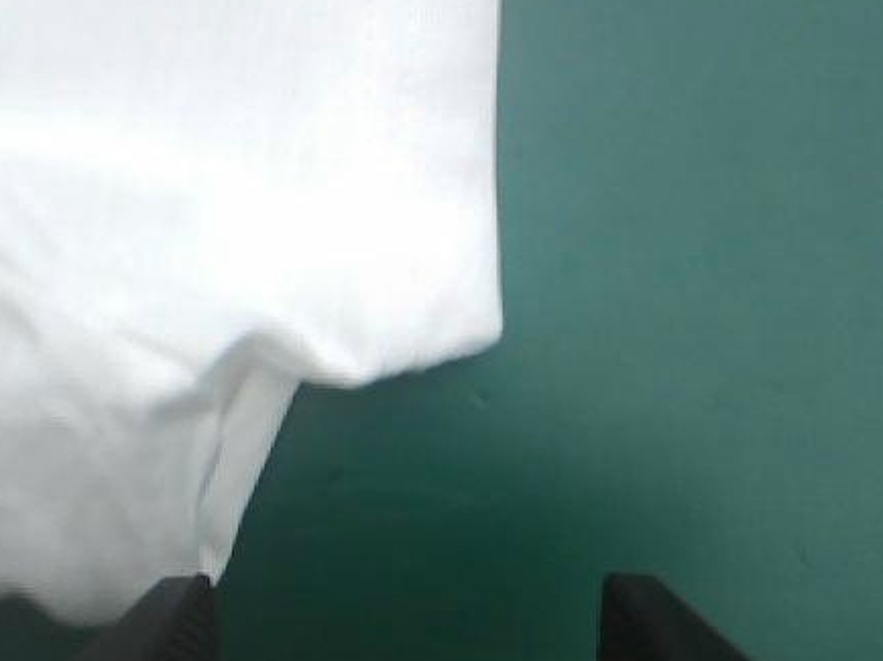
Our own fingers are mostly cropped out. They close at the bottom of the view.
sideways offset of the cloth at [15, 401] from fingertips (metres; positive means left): 0.048
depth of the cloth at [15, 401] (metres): 0.124
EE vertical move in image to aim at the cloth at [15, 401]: up
